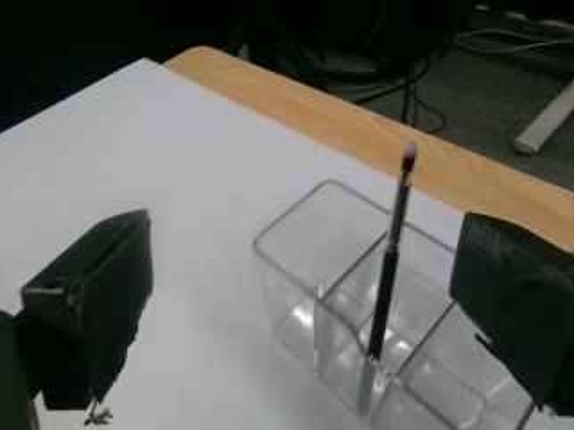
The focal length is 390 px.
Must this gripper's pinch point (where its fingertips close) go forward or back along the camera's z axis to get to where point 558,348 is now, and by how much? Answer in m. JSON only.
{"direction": "back", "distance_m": 0.044}

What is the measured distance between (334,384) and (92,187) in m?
0.287

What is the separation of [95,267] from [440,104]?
155.0 centimetres

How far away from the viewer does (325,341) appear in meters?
0.192

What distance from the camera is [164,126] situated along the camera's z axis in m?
0.423

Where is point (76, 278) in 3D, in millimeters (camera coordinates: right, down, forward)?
(-35, 10, 62)

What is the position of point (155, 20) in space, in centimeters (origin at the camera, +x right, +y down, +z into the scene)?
(-40.3, -59.6, 116.4)

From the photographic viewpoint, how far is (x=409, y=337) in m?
0.253

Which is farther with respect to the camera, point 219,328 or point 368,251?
point 219,328

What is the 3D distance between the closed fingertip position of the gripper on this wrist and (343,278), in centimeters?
7.4

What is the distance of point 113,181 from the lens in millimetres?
370

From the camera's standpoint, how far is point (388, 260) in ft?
0.614

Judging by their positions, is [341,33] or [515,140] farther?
[341,33]

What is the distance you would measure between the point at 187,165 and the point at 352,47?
1.335 meters

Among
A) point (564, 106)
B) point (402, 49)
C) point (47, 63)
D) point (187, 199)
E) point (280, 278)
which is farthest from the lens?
point (402, 49)

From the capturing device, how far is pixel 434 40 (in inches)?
63.23

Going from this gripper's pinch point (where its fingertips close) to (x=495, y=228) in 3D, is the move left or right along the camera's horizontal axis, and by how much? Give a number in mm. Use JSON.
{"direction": "right", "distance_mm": 42}

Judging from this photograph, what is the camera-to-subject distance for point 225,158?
0.383 m

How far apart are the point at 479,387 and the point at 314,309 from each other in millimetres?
127

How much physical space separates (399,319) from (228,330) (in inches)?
4.43

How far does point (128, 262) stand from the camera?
0.078 m

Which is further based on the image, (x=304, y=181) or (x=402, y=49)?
(x=402, y=49)

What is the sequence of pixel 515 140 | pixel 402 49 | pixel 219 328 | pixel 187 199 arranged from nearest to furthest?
pixel 219 328 < pixel 187 199 < pixel 515 140 < pixel 402 49

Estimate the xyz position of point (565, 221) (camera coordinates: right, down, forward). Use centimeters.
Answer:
(23.2, 0.5, 33.8)

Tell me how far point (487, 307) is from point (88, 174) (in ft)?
1.263

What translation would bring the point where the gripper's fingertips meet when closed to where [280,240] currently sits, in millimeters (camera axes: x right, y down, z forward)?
(-5, 7, 88)

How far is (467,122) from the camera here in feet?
4.482
